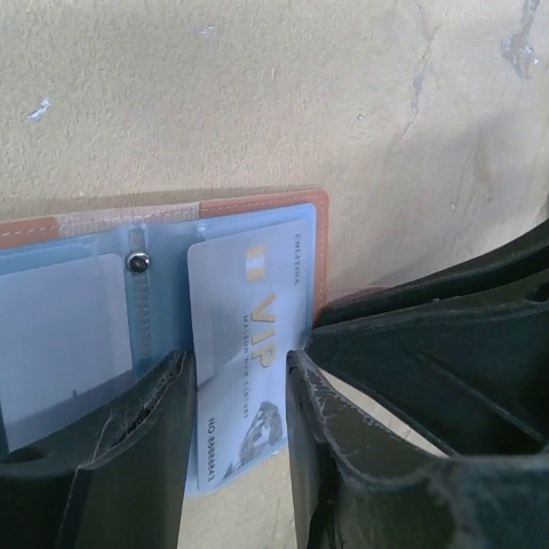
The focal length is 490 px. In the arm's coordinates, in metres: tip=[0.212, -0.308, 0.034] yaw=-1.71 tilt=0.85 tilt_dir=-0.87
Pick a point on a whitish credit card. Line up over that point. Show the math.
Whitish credit card: at (249, 268)
Where the gripper would land: (214, 347)
Gap right in the picture ≈ 0.014 m
Gap up in the picture ≈ 0.024 m
Picture right, in the arm's axes = (cos(yaw), sin(yaw)) = (cos(-1.71), sin(-1.71)) = (-0.139, -0.990)
Picture up, in the arm's axes = (-sin(yaw), cos(yaw)) = (0.990, -0.139)
Move = gap right × picture right + gap up × picture up = 0.014 × (-0.139, -0.990) + 0.024 × (0.990, -0.139) = (0.022, -0.017) m
Target = tip + move = (0.212, -0.308) + (0.022, -0.017) = (0.234, -0.325) m
Distance to move = √(0.022² + (-0.017)²) = 0.028 m
Lined up already (within 0.02 m)? 0.028 ≥ 0.02, so no
